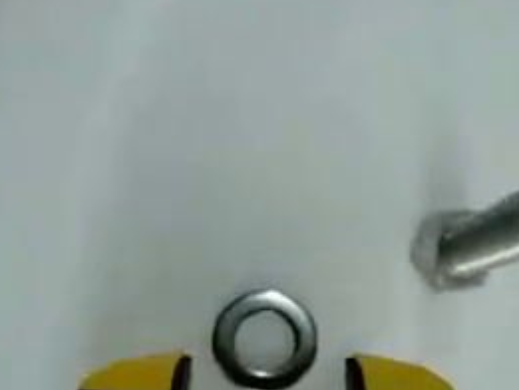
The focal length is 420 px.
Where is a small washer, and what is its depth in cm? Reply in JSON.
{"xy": [267, 301], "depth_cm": 13.7}
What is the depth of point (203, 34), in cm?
17.3
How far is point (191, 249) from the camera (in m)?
0.14
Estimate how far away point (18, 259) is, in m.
0.14
